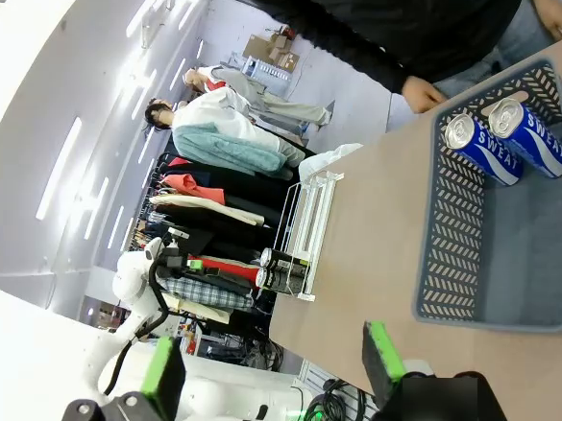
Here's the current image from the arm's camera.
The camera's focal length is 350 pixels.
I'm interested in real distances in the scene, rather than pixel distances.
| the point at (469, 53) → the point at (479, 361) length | 61.4 centimetres |
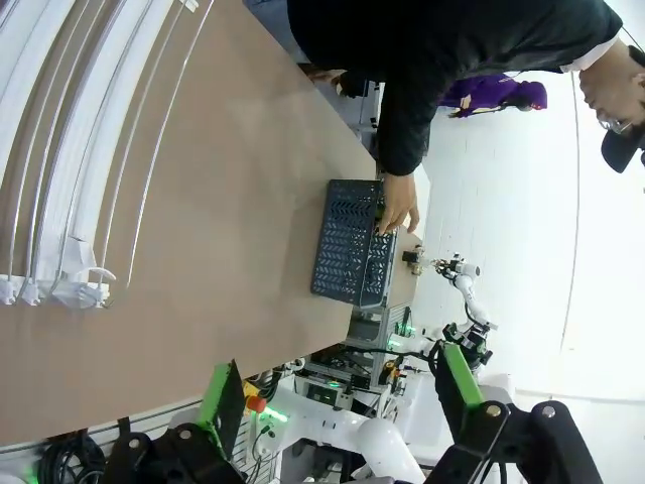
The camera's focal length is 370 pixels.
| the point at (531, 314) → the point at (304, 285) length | 371.2 centimetres |
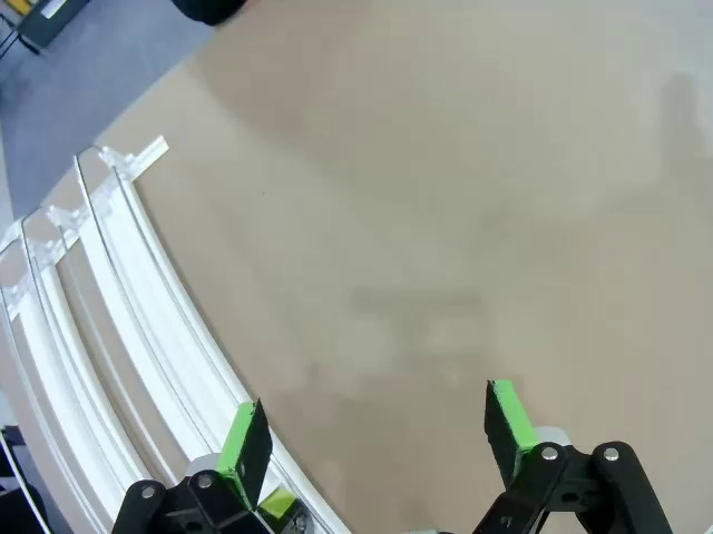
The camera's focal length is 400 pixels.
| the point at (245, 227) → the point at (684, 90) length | 37.2 centimetres |
